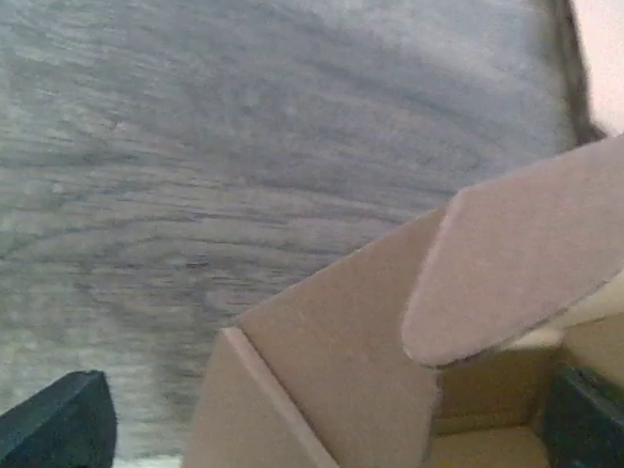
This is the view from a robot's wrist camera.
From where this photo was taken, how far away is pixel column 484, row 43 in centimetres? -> 33.8cm
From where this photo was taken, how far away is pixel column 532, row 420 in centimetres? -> 27.3cm
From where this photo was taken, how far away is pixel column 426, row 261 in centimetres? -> 10.1cm
